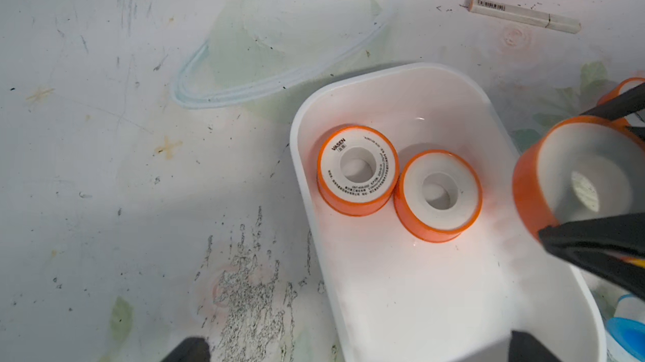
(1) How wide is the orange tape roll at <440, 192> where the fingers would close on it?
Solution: 7.0 centimetres
